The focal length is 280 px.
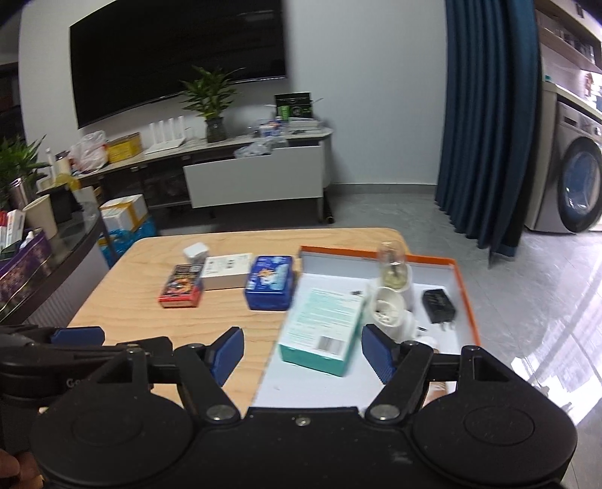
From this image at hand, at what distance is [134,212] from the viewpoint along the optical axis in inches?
46.18

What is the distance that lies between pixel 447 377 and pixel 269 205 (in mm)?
1593

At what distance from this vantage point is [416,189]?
1.672 m

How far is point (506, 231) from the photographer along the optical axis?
0.979 metres

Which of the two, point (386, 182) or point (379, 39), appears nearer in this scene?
point (379, 39)

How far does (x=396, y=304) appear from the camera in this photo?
0.985 feet

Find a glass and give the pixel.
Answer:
(393,267)

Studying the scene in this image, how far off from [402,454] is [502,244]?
1317 millimetres

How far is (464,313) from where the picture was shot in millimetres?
297

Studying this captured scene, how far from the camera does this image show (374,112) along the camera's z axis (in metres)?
1.394

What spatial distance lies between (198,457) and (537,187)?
182.5 cm

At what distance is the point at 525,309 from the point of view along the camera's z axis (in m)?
0.824

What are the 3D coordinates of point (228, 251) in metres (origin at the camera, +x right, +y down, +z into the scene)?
(-0.140, -0.024, 0.514)

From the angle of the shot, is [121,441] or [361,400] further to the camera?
[361,400]

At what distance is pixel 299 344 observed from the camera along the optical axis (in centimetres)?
28.5

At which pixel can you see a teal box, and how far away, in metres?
(324, 329), 0.299 metres

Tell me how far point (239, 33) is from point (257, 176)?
82.6cm

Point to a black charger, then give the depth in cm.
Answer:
[438,305], 33.0 cm

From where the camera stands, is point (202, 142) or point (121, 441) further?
point (202, 142)

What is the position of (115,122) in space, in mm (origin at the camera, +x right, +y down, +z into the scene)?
(-1190, -898, 1322)

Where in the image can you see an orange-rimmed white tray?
[376, 252]
